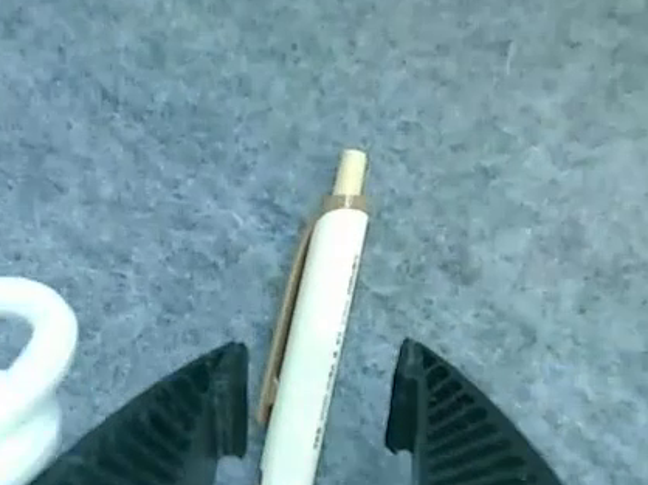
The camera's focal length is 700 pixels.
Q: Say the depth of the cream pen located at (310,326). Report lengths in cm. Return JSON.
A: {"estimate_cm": 13}
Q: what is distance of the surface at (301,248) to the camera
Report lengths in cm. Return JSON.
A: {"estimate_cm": 14}
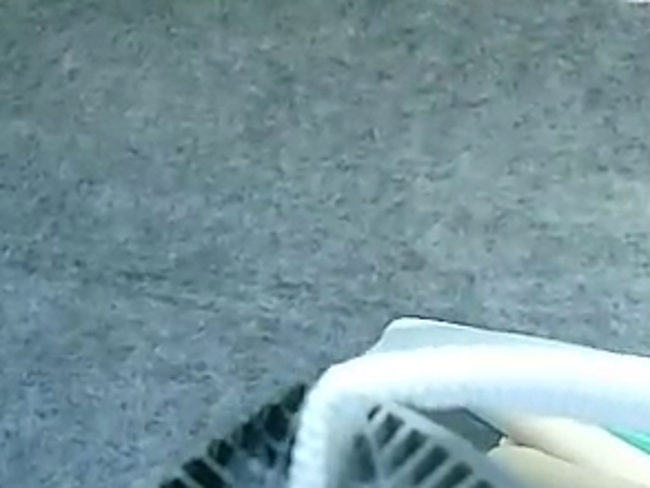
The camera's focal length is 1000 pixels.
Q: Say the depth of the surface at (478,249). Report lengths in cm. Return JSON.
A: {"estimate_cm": 31}
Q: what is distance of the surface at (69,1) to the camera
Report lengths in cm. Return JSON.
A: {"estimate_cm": 36}
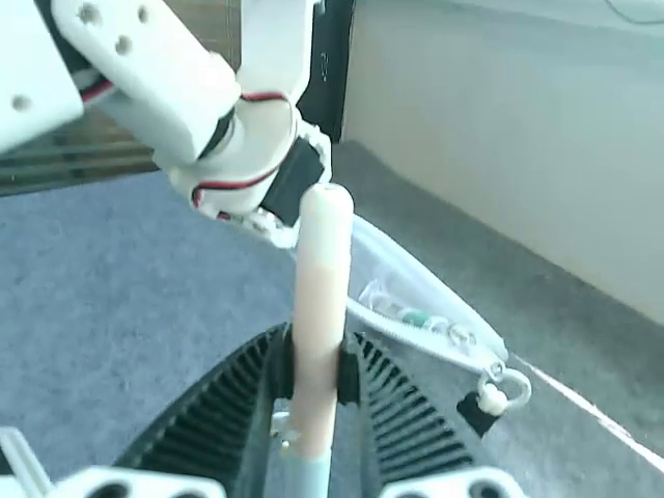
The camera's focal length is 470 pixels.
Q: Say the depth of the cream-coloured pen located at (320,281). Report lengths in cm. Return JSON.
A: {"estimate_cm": 11}
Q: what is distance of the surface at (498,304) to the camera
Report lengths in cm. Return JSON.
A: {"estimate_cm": 45}
